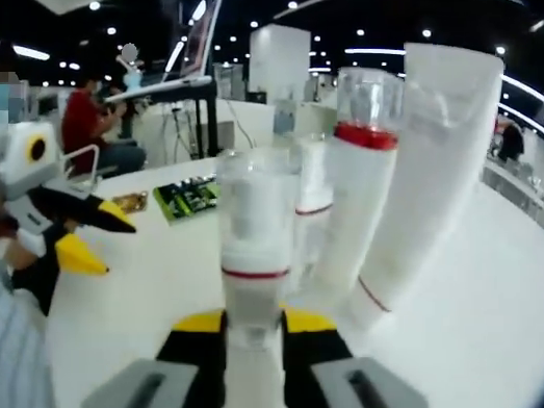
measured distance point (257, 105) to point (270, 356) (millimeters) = 2122
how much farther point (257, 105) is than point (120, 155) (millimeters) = 742
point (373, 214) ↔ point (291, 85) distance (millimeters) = 4183
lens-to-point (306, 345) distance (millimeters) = 75
